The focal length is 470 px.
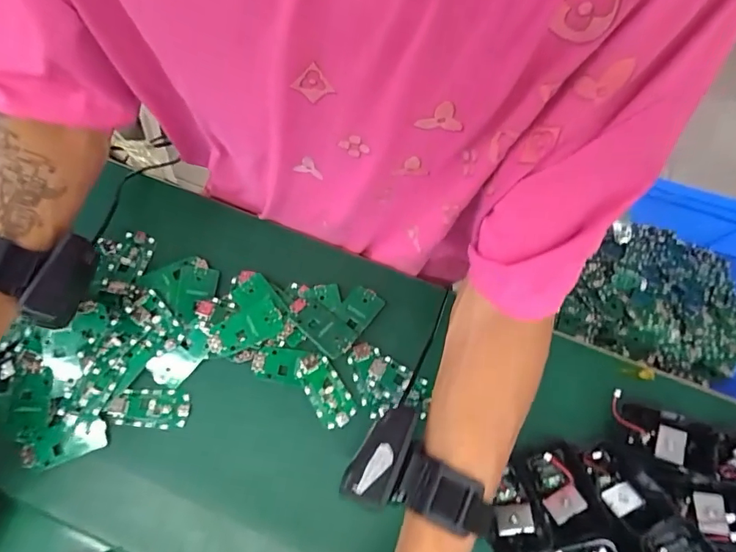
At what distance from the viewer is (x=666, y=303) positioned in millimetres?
816

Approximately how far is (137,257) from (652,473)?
48.0 centimetres

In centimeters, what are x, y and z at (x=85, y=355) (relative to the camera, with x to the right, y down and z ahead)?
(-23.6, 6.6, 39.0)

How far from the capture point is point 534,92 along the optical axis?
0.748ft

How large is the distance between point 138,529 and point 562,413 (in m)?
0.353

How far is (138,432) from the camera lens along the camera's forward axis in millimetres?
384

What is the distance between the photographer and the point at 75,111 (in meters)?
0.358

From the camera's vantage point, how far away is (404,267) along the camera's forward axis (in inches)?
17.62

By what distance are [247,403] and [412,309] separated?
172mm

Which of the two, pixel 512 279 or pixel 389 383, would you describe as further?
pixel 389 383

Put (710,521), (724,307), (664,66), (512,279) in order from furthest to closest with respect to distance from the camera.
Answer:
1. (724,307)
2. (710,521)
3. (512,279)
4. (664,66)

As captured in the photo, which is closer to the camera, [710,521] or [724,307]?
[710,521]

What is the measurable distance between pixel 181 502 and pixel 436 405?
0.218 meters

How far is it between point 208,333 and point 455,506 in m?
0.247

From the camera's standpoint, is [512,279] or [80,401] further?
[80,401]

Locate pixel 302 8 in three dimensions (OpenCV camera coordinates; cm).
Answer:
(-3.1, -12.6, 21.9)

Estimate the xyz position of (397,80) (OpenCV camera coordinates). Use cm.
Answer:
(1.5, -10.1, 24.0)

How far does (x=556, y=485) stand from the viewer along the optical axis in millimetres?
375

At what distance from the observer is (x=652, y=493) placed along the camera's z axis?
36.3 cm

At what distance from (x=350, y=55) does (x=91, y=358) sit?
1.064ft

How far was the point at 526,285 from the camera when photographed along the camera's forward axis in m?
0.291

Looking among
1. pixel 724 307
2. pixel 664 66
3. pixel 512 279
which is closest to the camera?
pixel 664 66

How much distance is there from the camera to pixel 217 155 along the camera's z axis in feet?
1.298
